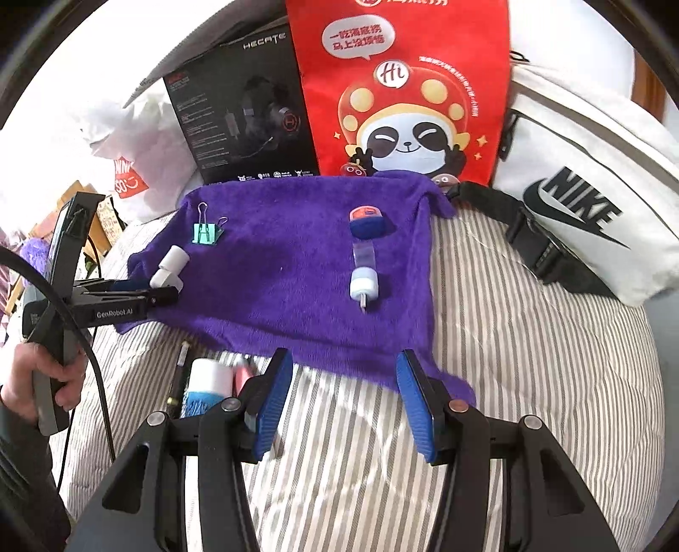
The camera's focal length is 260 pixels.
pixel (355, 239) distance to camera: 26.7 cm.
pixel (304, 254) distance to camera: 26.3 cm.
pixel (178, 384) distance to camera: 18.0 cm.
